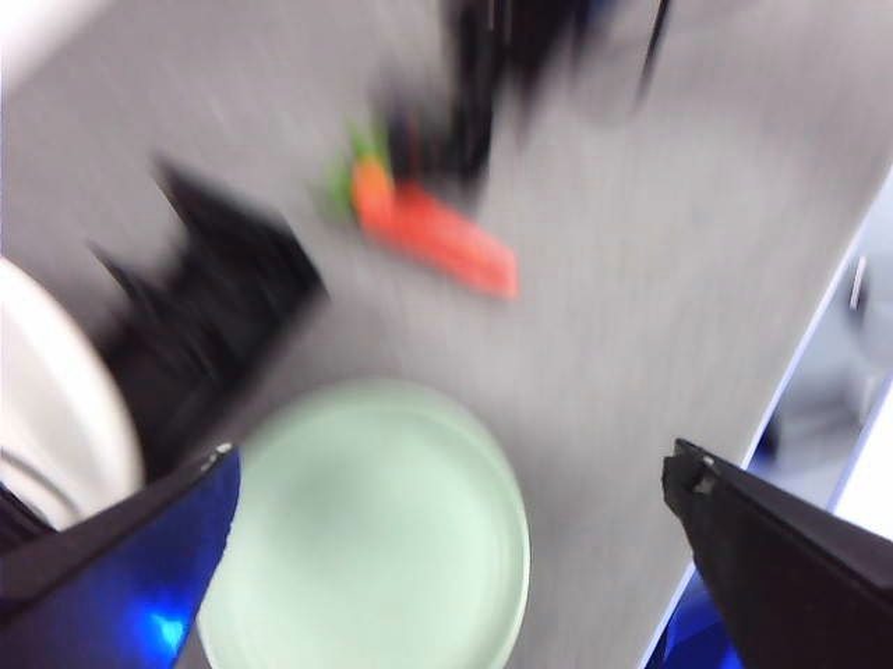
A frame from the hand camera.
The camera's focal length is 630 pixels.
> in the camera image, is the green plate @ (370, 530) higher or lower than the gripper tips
lower
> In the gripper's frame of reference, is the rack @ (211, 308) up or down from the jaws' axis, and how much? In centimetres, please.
7.0 cm down
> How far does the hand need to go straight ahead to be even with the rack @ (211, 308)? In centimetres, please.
31.9 cm
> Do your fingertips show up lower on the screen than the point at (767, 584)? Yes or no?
no
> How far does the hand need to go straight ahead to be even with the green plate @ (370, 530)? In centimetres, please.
21.2 cm
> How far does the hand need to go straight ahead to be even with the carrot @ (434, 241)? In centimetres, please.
34.3 cm
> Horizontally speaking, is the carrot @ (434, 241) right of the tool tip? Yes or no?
no
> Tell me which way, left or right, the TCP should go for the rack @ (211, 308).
left
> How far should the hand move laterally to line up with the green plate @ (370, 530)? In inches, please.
2.1 in left
